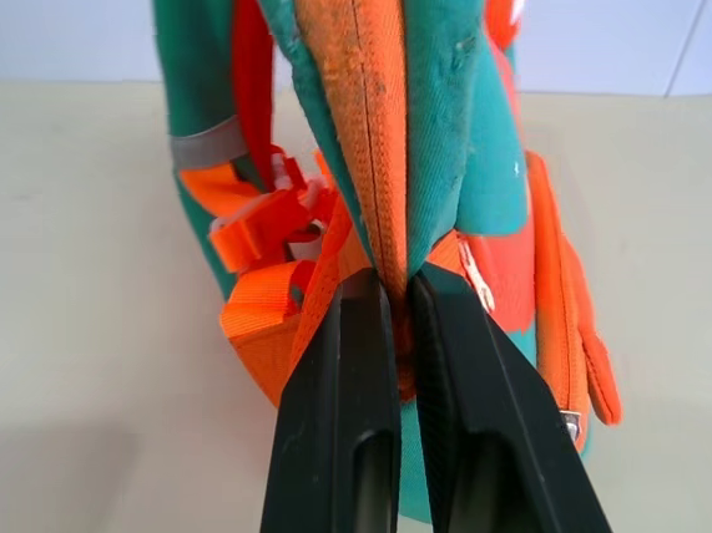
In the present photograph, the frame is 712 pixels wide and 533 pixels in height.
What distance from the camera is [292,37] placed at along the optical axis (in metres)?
0.072

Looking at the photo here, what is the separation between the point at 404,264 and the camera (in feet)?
0.273

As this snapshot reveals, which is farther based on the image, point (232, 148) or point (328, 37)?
point (232, 148)

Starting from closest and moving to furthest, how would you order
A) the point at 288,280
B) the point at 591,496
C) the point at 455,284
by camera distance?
the point at 591,496, the point at 455,284, the point at 288,280

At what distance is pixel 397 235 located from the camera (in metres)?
0.080

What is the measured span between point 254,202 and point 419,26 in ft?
0.418

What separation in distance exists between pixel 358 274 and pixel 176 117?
12.5 centimetres

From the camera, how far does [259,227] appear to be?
0.186 meters

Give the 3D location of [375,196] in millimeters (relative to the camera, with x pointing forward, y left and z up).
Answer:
(78, -3, 11)

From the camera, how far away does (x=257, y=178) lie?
0.190 m

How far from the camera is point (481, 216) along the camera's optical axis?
12.6 cm

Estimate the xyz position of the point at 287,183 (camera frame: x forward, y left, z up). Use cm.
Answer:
(20.2, 2.8, 3.4)

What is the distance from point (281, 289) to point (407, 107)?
3.27 inches

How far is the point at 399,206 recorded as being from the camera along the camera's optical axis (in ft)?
0.258

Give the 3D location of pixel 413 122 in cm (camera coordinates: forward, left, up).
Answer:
(7.6, -0.9, 2.2)

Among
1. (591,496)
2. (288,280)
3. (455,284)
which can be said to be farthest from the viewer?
(288,280)

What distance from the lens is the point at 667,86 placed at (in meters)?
0.462

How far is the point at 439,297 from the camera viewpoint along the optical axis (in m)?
0.076

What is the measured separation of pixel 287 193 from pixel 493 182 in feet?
0.305

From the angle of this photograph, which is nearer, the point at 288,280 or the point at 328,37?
the point at 328,37

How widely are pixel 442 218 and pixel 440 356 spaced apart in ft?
0.087

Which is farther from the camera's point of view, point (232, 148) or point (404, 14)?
point (232, 148)
